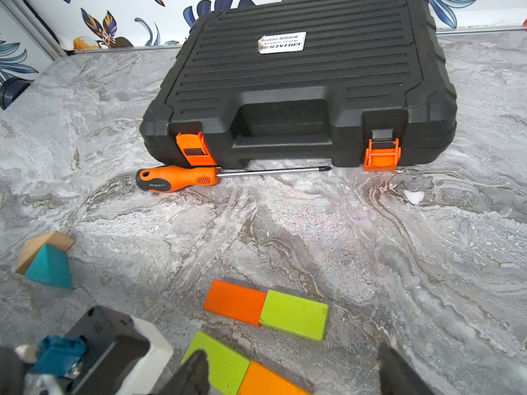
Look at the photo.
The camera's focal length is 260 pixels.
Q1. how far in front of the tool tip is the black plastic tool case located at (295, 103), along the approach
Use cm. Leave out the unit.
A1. 27

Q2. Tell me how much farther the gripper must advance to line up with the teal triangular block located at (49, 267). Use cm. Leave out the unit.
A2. 18

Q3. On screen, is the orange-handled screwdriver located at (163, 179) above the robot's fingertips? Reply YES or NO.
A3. YES

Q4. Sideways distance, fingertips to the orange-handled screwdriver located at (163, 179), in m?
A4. left by 0.17

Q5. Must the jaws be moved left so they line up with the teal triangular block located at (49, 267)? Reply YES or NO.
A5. YES

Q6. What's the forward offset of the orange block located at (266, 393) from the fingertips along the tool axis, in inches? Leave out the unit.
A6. 3

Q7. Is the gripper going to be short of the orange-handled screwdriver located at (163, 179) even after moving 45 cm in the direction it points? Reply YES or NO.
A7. NO

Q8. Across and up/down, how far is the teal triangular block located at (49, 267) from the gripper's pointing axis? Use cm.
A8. left by 29, then down by 10

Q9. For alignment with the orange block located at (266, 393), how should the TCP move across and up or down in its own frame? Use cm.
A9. left by 2, then down by 13

